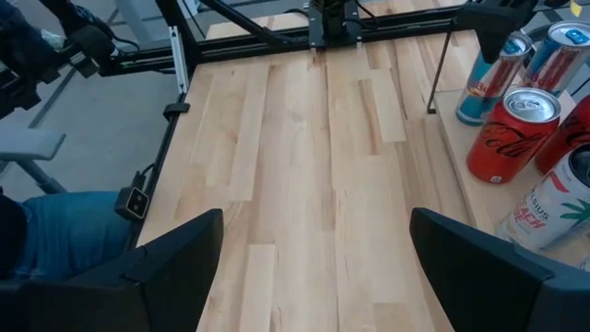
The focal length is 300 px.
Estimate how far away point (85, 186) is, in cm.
168.0
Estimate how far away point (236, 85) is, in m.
0.701
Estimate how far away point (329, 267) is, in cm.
42.8
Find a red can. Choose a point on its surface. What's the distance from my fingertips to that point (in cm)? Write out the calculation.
Where the fingertips would meet: pixel (321, 218), depth: about 10.9 cm
Red can: pixel (523, 120), depth: about 31.6 cm
Ahead = object depth - fingertip depth = 31.6 - 10.9 = 20.7 cm
Right of the fingertips: about 23.7 cm
Down from the fingertips: about -6.9 cm
Distance = sqrt(ahead^2 + right^2 + down^2) = sqrt(20.7^2 + 23.7^2 + (-6.9)^2) = 32.2 cm
